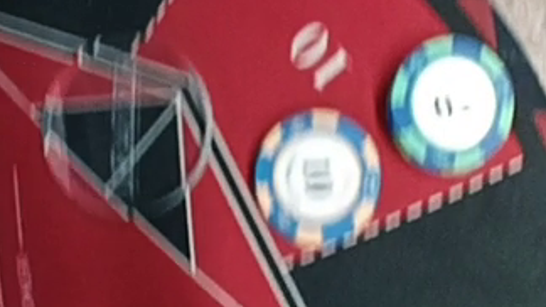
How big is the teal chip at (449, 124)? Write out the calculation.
True span ≈ 4.4 cm
Endpoints: (449, 36), (449, 176)
Apparent span = 176 − 36 = 140 px
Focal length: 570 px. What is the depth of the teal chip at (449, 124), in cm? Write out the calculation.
Distance = focal length × true span ÷ apparent span = 570 × 4.4 ÷ 140 = 17.9 cm
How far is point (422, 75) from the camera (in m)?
0.17
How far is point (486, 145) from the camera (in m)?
0.17
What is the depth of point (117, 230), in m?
0.19
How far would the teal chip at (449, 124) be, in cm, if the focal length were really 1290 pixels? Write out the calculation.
Distance = focal length × true span ÷ apparent span = 1290 × 4.4 ÷ 140 = 40.5 cm
